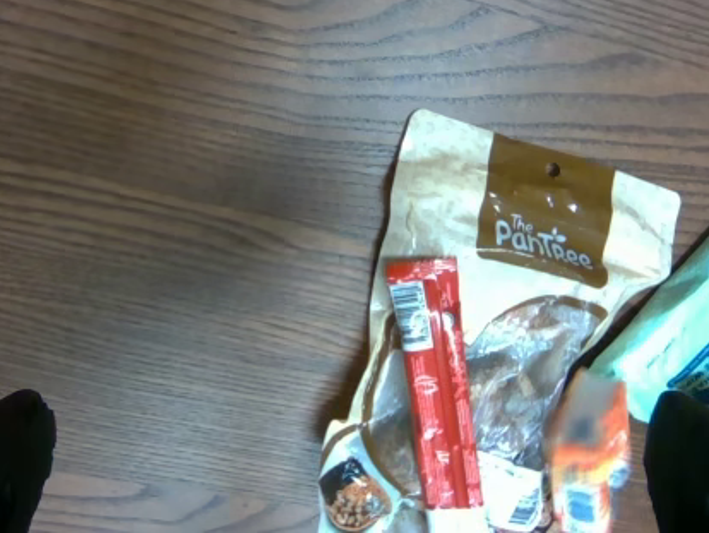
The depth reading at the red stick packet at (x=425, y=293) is 259 millimetres.
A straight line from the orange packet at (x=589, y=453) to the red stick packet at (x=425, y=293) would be 112 millimetres long.
